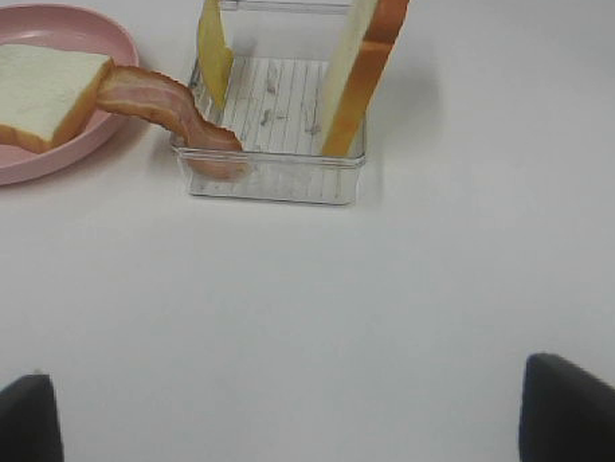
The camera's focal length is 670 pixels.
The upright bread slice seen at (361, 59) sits 0.334 meters from the gripper's fingertips.
